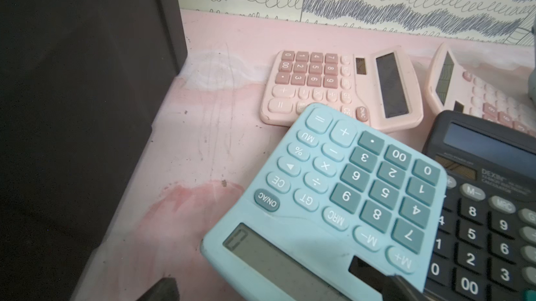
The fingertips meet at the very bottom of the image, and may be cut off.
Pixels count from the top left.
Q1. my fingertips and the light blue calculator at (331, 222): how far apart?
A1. approximately 55 millimeters

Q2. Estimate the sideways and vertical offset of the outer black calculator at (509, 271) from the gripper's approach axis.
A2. right: 153 millimeters, down: 37 millimeters

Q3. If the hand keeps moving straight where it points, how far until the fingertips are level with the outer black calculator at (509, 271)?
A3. approximately 38 millimeters

